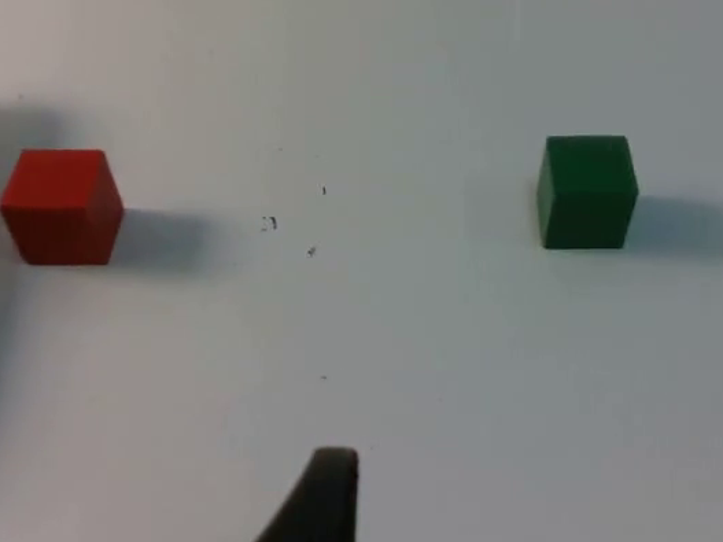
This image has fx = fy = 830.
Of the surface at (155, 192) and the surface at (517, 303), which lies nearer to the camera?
The surface at (517, 303).
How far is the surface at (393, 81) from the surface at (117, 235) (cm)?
Roughly 23.8 cm.
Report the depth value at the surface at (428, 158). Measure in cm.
Roughly 58.0 cm.
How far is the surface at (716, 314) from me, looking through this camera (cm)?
Roughly 47.9 cm.
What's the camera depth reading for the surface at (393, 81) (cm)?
Roughly 63.9 cm.
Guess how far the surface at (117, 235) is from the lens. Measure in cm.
Roughly 54.0 cm.
